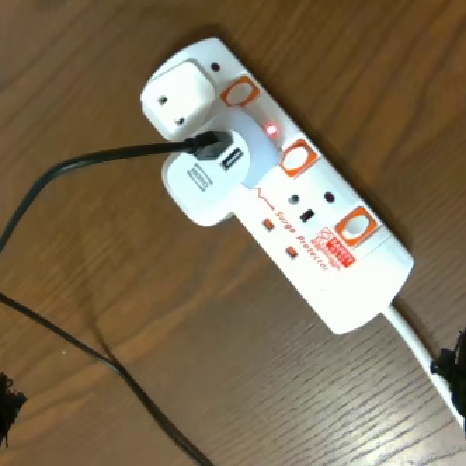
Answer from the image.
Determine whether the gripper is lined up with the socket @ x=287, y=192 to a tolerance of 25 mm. No
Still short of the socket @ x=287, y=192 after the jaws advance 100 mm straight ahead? Yes
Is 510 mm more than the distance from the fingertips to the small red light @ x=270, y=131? Yes
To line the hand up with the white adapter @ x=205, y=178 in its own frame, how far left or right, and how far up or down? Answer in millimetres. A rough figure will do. 5 mm to the left and 21 mm down
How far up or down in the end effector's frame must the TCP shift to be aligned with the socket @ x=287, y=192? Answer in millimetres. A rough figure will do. 35 mm down
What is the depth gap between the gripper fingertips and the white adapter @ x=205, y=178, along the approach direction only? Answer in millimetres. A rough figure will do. Approx. 174 mm
